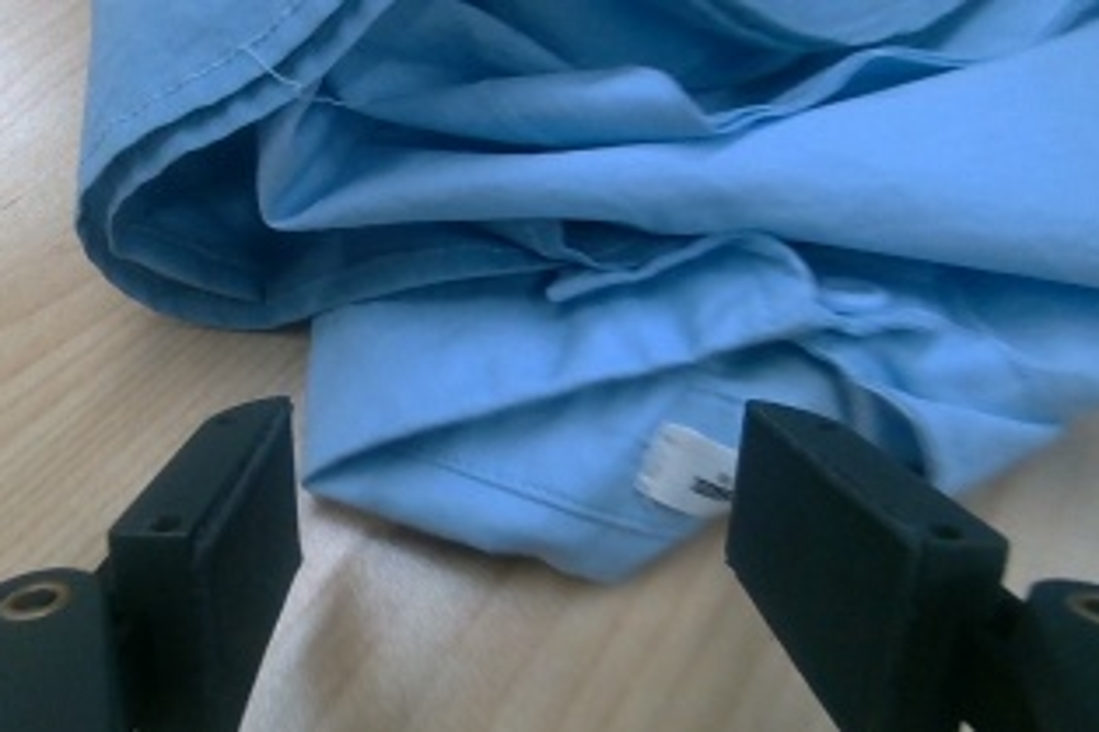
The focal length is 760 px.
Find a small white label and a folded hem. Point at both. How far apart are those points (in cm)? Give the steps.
Small white label: pixel (684, 471), depth ≈ 11.5 cm
Folded hem: pixel (495, 502), depth ≈ 12.0 cm
Difference across the image ≈ 2.9 cm
Depth difference = 12.0 − 11.5 = 0.5 cm
Straight-line distance = √(difference across the image² + depth difference²) = √(2.9² + 0.5²) = 2.9 cm
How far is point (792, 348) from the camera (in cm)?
11.3
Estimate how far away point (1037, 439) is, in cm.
11.5
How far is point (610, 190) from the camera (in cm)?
10.9
